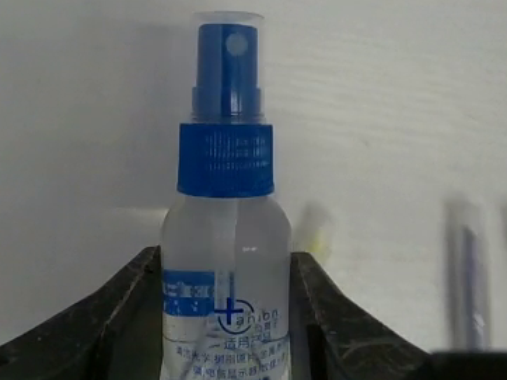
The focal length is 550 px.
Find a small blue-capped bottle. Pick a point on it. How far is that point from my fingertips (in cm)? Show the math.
Where the fingertips would meet: pixel (228, 263), depth ~ 14.9 cm
Small blue-capped bottle: pixel (226, 230), depth ~ 12.3 cm
Forward = object depth - fingertip depth = 12.3 - 14.9 = -2.6 cm
Right of the fingertips ~ 0.0 cm
Down from the fingertips ~ -1.0 cm
Total distance = sqrt(forward**2 + right**2 + down**2) = sqrt((-2.6)**2 + 0.0**2 + (-1.0)**2) = 2.8 cm
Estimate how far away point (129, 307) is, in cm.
10.2
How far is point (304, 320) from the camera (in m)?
0.102
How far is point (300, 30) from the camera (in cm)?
15.4
